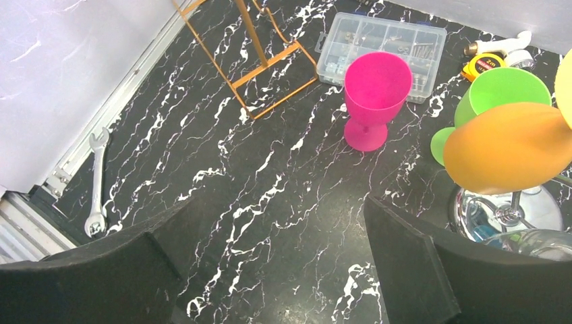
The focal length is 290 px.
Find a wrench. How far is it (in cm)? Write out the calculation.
Location: (96, 224)
Opposite edges: (95, 234), (98, 137)
Size in the image = √((98 − 95)² + (234 − 137)²) = 97 px
Physical size ≈ 19.8 cm
Distance from the camera = focal length × physical size ÷ size in the image = 290 × 19.8 ÷ 97 = 59.2 cm
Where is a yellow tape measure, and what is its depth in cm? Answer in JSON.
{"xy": [487, 61], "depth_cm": 50.1}
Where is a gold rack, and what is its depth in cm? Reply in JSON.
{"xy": [295, 46], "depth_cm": 59.9}
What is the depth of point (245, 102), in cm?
58.0
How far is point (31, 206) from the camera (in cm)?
60.4
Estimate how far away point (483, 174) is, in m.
0.258
